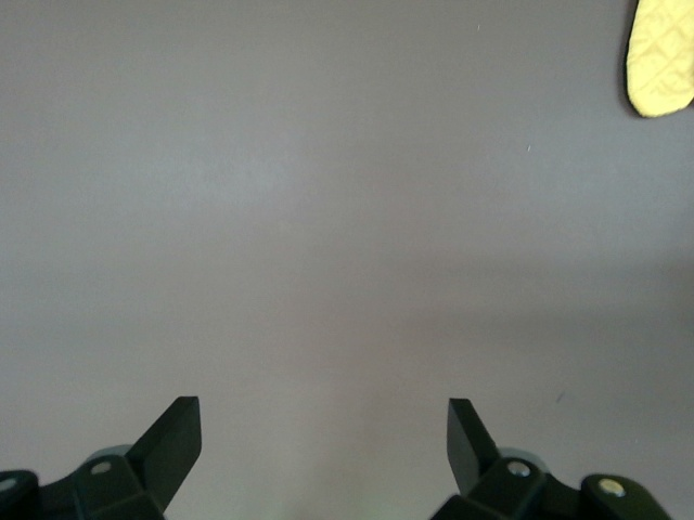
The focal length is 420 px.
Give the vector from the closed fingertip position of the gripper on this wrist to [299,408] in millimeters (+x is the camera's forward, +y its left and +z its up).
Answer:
(490, 69, -163)

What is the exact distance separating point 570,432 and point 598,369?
0.11 m

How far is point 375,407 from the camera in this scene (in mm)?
651

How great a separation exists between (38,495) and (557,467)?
2.407 feet

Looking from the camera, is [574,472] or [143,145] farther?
[574,472]

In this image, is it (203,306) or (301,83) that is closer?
(301,83)

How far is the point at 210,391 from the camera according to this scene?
656 mm

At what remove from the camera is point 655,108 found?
56.8cm

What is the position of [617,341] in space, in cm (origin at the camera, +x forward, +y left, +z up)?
(62.8, -40.2, -11.6)

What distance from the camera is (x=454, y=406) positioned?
0.15m

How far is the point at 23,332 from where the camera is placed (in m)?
0.65

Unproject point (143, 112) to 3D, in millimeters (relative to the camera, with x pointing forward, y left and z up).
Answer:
(604, 299, 221)

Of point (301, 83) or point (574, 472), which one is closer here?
point (301, 83)

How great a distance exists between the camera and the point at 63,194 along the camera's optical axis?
2.043 ft

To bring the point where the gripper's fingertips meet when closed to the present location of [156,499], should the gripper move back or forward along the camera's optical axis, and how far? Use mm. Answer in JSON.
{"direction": "back", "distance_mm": 39}

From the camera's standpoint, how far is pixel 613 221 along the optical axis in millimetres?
605

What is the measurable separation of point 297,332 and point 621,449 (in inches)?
21.10

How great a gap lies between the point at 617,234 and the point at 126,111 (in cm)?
73.6

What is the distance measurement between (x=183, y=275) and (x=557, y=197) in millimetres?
563

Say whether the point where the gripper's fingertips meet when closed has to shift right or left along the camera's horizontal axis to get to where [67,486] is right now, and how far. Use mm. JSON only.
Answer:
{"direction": "left", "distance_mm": 61}

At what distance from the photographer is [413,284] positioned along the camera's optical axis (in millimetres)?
624

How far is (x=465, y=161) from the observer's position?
1.969ft

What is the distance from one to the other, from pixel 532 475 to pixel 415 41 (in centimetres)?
60.3

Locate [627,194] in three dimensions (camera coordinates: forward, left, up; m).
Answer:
(0.600, -0.399, 0.101)

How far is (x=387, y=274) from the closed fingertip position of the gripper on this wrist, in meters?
0.47
